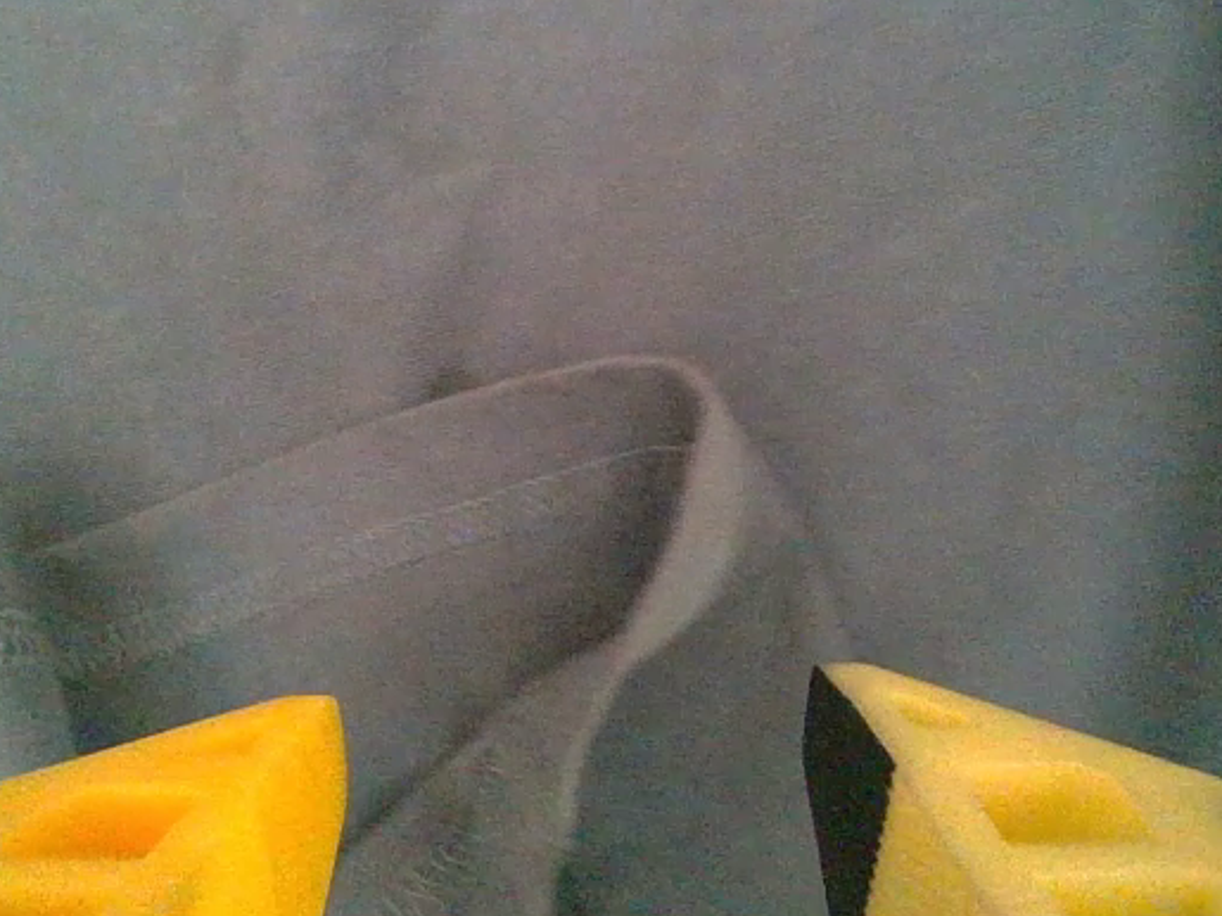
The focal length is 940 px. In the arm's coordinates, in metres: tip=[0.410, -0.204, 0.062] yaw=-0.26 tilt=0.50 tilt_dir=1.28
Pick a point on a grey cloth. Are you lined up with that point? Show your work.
Grey cloth: at (549, 592)
Where the gripper would land: (570, 622)
Error right in the image: about -0.003 m
Error up in the image: about 0.004 m
Image right, in the arm's axes = (cos(yaw), sin(yaw)) = (cos(-0.26), sin(-0.26)) = (0.966, -0.257)
Image up, in the arm's axes = (-sin(yaw), cos(yaw)) = (0.257, 0.966)
Move = error right * image right + error up * image up = -0.003 * (0.966, -0.257) + 0.004 * (0.257, 0.966) = (-0.002, 0.005) m
Target = tip + move = (0.410, -0.204) + (-0.002, 0.005) = (0.408, -0.199) m
Distance to move = sqrt((-0.002)^2 + 0.005^2) = 0.005 m
Lined up (within 0.02 m)? 0.005 < 0.02, so yes
